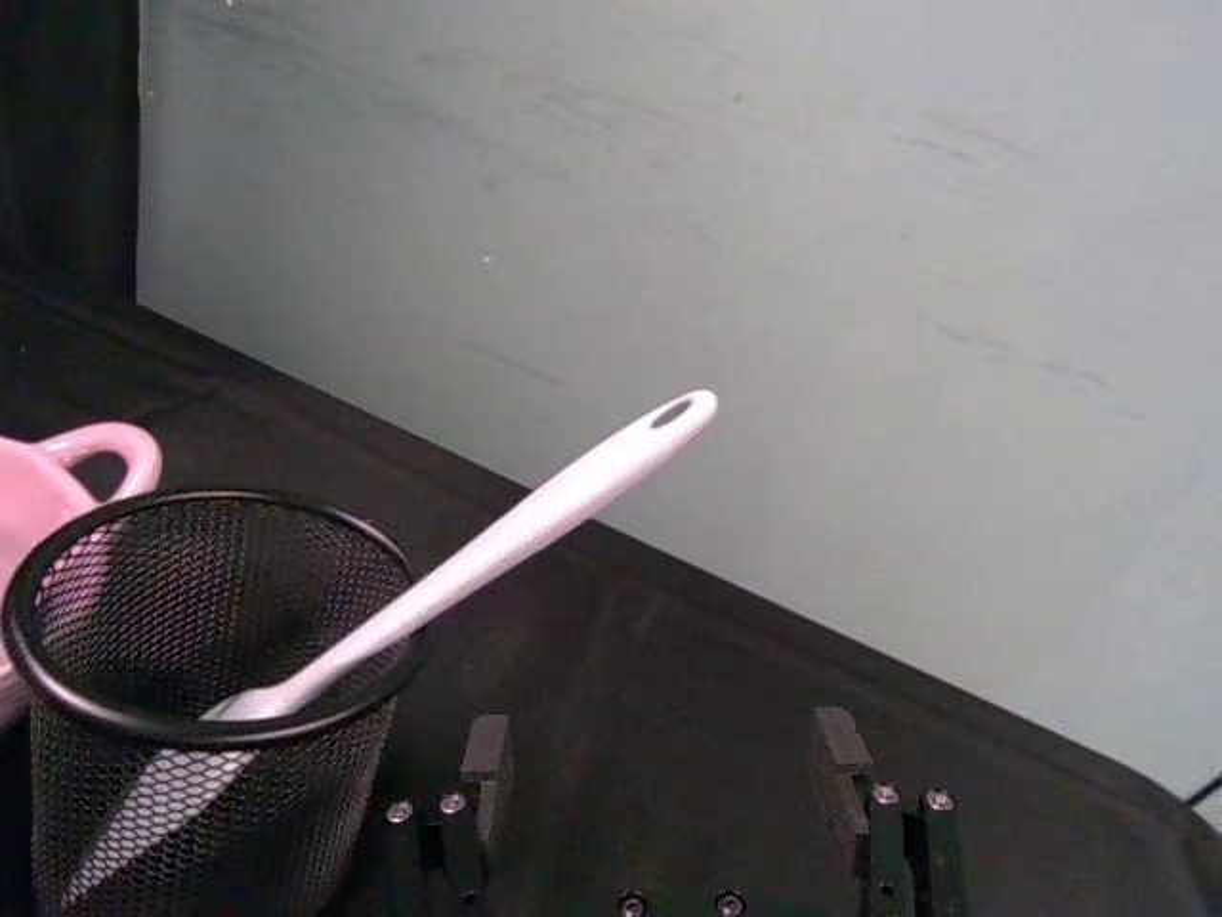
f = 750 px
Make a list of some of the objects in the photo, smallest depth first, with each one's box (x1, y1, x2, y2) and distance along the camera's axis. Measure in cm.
- white spatula: [63, 392, 718, 906], 14.1 cm
- black mesh cup: [4, 493, 424, 915], 19.4 cm

